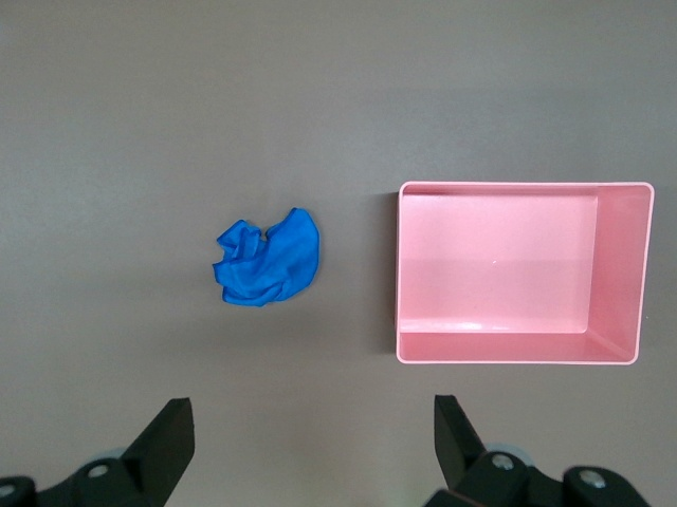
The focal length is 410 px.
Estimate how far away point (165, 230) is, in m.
0.634
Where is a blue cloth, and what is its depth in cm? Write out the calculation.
Location: (259, 271)
Edges: (214, 271), (319, 248)
Apparent span = sqrt((319 - 214)**2 + (271 - 248)**2) = 107 px
Actual span ~ 16.0 cm
Distance = focal length * actual span / apparent span = 410 * 16.0 / 107 = 61.3 cm
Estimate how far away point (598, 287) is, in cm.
60.9
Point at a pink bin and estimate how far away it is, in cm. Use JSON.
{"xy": [518, 271], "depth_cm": 62.5}
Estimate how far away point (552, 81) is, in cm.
58.8
